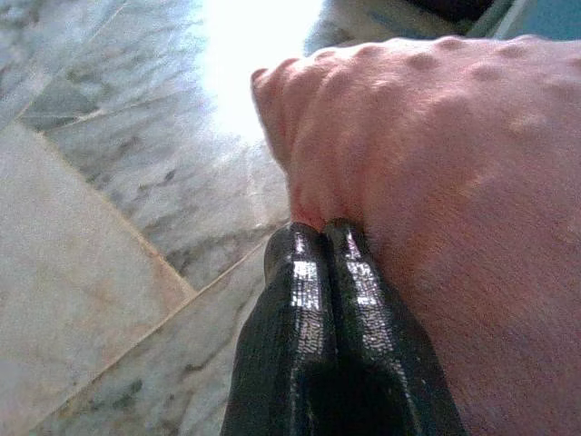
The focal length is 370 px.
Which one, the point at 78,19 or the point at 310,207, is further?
the point at 78,19

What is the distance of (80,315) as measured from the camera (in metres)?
0.388

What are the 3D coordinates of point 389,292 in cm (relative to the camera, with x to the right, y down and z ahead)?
(1.9, 1.4, 7.1)

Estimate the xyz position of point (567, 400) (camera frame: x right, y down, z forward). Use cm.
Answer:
(5.0, 3.2, 6.6)

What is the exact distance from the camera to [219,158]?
1.906 feet

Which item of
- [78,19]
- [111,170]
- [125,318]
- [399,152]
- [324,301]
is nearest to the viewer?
[324,301]

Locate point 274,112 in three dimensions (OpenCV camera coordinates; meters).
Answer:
(-0.007, -0.042, 0.143)

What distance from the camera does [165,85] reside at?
656 millimetres

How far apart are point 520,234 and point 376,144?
1.56 inches

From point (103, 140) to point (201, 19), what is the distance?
1.588 feet

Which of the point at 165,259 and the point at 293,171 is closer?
the point at 293,171

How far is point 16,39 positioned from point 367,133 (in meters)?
0.765

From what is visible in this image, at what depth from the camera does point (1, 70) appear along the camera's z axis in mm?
563

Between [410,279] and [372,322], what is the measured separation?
0.079 feet

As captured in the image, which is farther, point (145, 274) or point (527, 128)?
point (145, 274)

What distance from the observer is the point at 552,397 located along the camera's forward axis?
0.067 m

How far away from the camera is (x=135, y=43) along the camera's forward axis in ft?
2.339

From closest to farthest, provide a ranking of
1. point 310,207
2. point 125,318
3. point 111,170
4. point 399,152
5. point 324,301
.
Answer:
point 324,301 → point 399,152 → point 310,207 → point 125,318 → point 111,170

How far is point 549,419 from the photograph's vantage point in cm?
6.7

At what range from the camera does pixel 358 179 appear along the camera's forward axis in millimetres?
99

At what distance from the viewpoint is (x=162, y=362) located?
0.379 metres

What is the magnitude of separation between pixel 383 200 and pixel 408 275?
0.063ft

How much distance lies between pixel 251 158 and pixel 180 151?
0.368 ft
